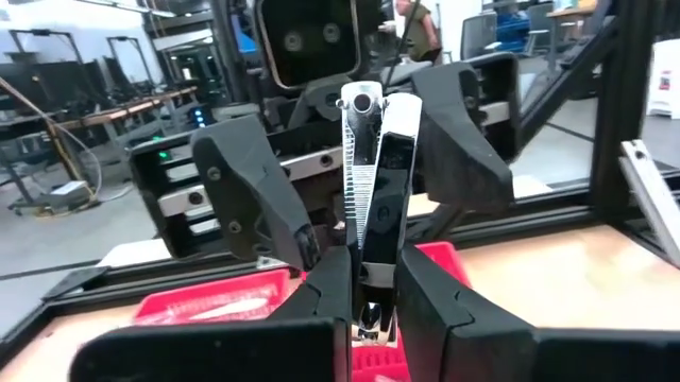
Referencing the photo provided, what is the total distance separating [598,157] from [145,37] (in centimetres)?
553.3

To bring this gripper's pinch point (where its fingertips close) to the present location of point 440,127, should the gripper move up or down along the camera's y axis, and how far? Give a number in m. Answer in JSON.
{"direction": "up", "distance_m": 0.043}

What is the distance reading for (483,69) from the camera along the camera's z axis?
17.0 centimetres

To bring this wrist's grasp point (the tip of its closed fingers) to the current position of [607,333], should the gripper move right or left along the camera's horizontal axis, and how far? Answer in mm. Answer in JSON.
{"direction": "right", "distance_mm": 17}

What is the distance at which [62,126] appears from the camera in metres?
3.639

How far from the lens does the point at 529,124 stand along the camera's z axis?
377 millimetres

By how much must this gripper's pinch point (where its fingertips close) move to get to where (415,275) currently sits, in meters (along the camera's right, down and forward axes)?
(0.007, 0.000, -0.030)

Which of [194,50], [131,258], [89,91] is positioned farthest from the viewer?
[194,50]

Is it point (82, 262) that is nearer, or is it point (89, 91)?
point (82, 262)

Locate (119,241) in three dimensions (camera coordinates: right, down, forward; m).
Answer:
(-1.766, 0.372, 2.698)

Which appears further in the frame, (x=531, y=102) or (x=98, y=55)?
(x=98, y=55)

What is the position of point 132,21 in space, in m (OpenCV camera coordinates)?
(-2.763, -2.269, 4.468)

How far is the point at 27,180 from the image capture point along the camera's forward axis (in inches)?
146.19

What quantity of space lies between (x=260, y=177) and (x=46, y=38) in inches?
214.39

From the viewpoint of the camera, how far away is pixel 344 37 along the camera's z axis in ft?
0.538

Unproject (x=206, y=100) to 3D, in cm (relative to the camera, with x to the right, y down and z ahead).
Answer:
(-197.8, -136.9, 497.9)

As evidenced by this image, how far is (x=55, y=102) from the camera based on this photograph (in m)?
3.630

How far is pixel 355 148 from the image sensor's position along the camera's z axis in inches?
3.77

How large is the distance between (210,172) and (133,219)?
136.18 inches

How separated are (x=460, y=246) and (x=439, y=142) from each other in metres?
0.330

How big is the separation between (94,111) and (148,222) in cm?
196.4

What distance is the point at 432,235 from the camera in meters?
0.415

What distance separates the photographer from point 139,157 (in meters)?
0.147

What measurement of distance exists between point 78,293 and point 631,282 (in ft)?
2.127

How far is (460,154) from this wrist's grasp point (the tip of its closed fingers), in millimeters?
44

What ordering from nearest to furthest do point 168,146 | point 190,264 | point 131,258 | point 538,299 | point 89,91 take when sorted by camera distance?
point 168,146 → point 538,299 → point 190,264 → point 131,258 → point 89,91

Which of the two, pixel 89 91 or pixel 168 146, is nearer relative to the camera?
pixel 168 146
